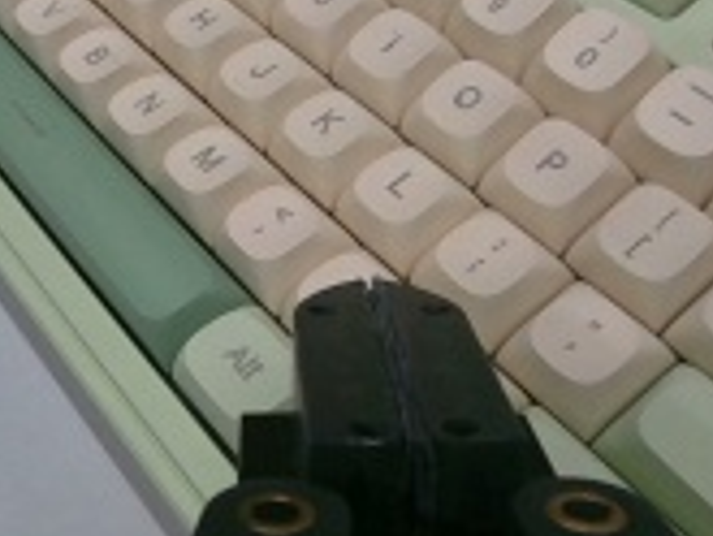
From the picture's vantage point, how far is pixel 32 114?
17.3cm

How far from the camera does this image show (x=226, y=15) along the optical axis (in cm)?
17.8

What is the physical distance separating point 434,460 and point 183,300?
0.079m

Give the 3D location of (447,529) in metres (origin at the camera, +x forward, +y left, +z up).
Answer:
(0.075, -0.007, -0.021)

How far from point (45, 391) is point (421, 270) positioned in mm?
77

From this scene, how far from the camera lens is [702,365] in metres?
0.130

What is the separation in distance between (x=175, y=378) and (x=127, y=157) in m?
0.047

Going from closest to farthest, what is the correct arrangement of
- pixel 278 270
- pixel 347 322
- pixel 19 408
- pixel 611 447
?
1. pixel 347 322
2. pixel 611 447
3. pixel 278 270
4. pixel 19 408

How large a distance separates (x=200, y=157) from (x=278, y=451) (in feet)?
0.288

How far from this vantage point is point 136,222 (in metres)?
0.157

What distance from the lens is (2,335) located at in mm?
181

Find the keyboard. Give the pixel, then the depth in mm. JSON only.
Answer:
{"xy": [585, 105], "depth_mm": 152}

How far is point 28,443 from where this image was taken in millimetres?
167

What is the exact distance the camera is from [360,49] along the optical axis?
167 millimetres

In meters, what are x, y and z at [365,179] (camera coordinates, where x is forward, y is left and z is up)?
(0.152, -0.001, 0.014)

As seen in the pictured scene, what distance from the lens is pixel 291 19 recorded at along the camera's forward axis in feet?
0.575

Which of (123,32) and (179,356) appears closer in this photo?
(179,356)

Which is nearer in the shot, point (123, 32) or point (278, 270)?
point (278, 270)
